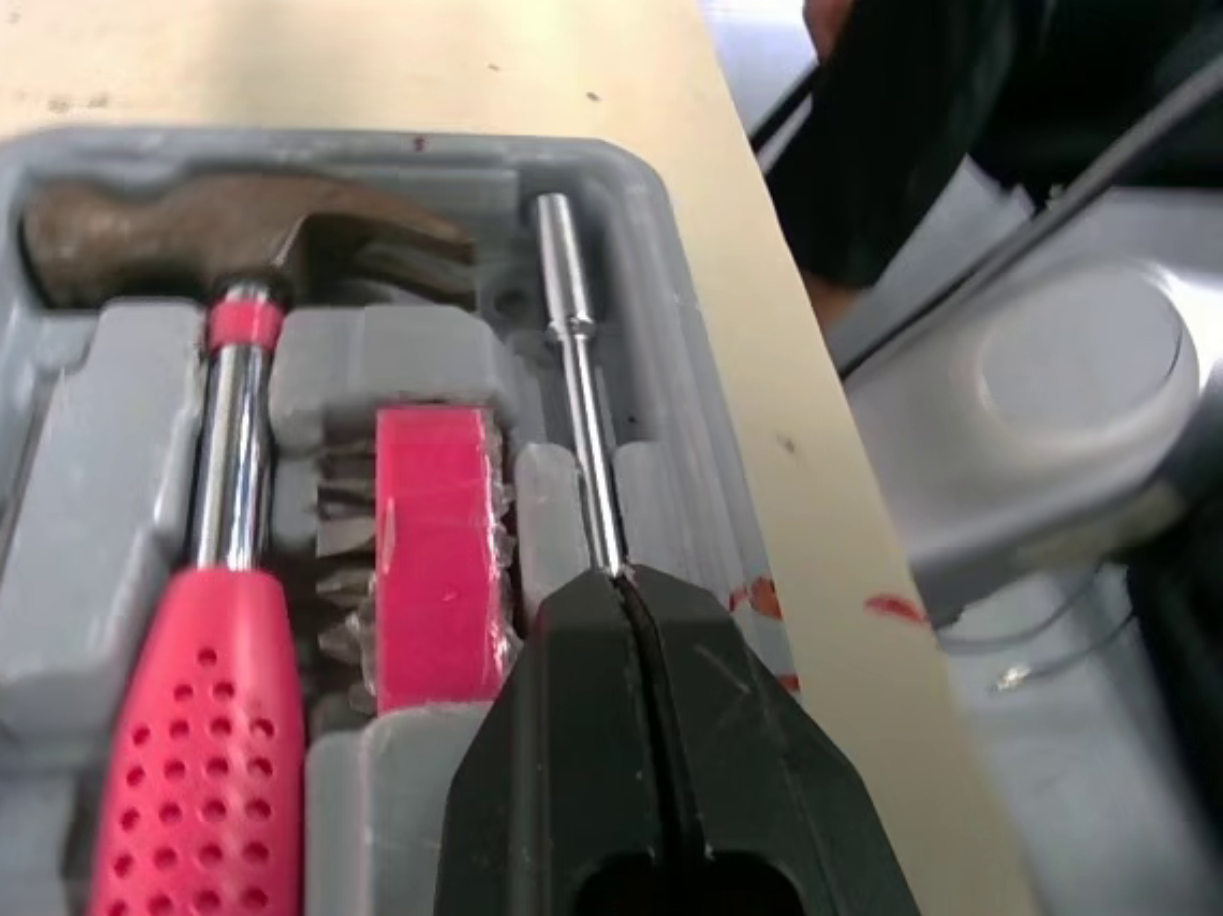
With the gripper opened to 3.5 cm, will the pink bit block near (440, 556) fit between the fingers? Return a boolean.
true
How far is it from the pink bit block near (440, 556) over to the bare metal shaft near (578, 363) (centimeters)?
3.9 cm
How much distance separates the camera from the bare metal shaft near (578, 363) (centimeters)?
12.8 cm
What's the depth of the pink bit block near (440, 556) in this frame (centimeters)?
10.7 cm
